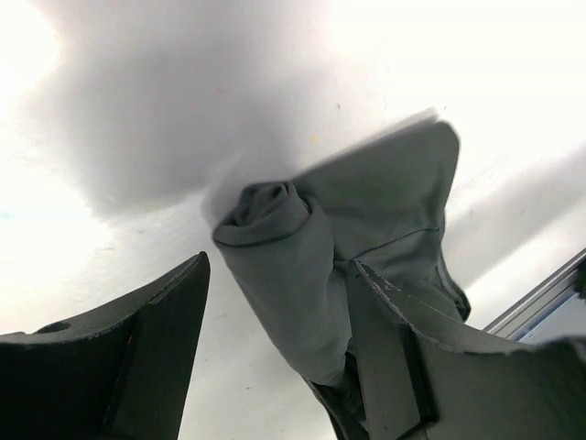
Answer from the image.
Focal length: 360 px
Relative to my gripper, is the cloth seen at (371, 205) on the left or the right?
I'm going with right.
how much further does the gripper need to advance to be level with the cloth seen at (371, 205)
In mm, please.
It's 72 millimetres.
